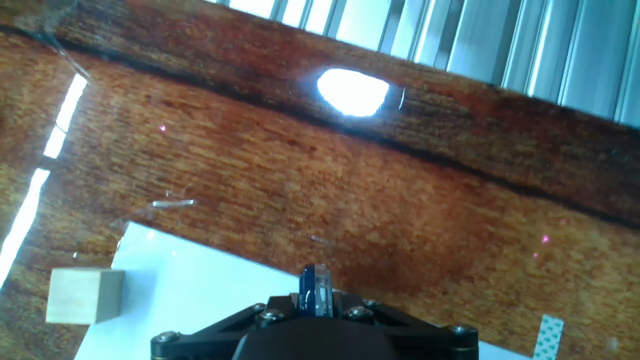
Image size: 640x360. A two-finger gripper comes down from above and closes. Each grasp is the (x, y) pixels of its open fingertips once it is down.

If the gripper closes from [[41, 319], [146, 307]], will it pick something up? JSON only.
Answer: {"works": true}

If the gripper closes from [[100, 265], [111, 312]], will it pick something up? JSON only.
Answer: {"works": false, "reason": "too_narrow"}

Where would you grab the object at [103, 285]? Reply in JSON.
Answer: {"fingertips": [[56, 350], [129, 235]]}

